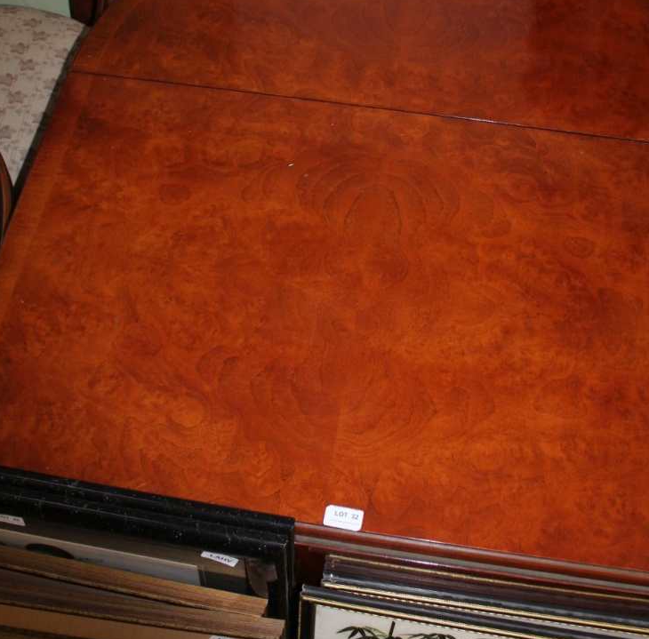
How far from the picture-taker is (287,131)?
4.54 ft

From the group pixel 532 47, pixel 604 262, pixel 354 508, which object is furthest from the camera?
pixel 532 47

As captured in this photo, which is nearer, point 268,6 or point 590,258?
point 590,258

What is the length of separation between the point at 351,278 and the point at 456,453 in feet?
0.91

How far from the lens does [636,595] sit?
3.49ft

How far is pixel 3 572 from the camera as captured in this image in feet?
3.68

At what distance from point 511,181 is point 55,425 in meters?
0.71

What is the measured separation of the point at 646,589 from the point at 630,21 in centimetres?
95

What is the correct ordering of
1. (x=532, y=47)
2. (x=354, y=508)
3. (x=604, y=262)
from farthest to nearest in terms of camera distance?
(x=532, y=47) > (x=604, y=262) > (x=354, y=508)

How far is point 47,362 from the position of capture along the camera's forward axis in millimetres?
1169

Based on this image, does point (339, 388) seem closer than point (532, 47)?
Yes

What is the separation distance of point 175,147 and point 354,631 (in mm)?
713

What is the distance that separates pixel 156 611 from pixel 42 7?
5.49 ft

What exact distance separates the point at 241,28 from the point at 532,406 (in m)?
0.80

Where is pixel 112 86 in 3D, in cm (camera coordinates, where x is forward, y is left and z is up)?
(143, 33, 36)

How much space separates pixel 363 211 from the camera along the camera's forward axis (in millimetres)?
1305

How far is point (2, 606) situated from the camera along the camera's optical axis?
117 centimetres

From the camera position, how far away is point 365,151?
53.8 inches

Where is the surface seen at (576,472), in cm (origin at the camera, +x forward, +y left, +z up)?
(110, -30, -18)

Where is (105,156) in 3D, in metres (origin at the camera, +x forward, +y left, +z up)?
(1.35, 0.32, 0.24)

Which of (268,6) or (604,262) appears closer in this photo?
(604,262)

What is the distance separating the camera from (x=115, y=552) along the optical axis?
1.08 meters

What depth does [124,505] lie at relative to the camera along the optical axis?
39.4 inches
